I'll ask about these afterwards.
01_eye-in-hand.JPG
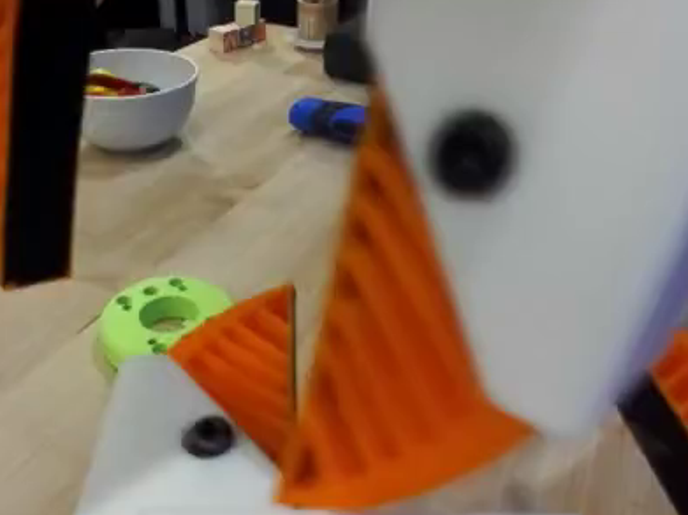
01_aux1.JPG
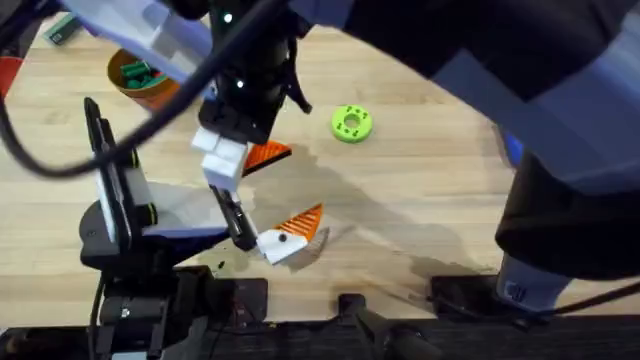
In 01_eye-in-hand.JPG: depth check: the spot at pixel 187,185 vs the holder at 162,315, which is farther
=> spot at pixel 187,185
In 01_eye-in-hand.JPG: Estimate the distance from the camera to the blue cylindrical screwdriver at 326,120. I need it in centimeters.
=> 68.1
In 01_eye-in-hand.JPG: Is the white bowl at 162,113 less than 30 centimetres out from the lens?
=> No.
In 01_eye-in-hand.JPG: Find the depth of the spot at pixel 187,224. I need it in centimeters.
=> 54.1
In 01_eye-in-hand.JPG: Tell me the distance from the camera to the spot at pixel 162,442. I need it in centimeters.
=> 10.4
